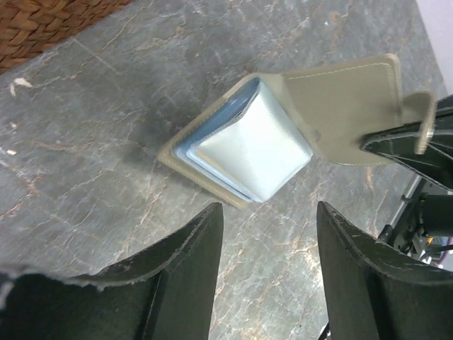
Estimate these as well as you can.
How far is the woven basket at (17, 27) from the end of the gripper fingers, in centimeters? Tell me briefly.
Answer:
Close to 14.9 cm.
